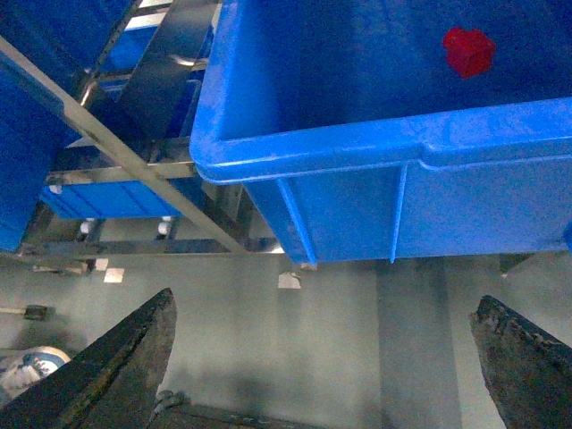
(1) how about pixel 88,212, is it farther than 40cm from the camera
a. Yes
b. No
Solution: a
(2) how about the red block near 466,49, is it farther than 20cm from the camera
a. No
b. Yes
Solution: b
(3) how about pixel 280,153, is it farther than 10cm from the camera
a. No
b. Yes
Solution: b
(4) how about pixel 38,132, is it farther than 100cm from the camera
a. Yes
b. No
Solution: b
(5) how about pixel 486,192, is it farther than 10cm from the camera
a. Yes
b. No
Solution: a
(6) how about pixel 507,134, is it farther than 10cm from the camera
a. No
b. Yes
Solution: b
